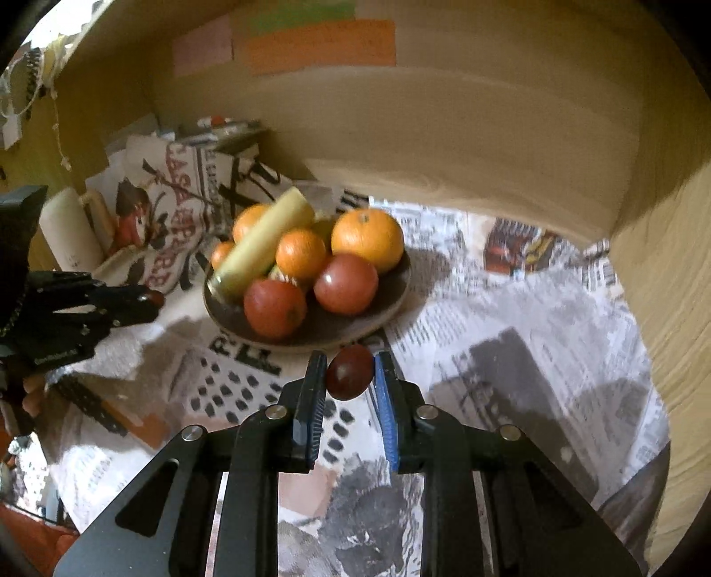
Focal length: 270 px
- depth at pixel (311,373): 10.1 cm
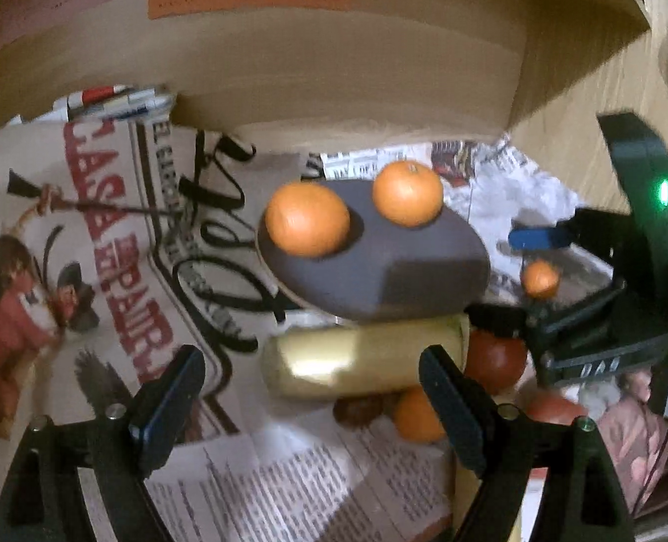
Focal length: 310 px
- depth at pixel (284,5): 21.2 cm
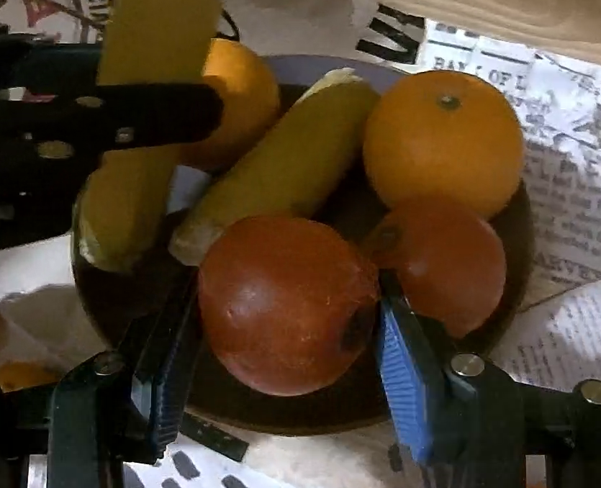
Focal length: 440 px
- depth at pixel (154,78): 12.4 cm
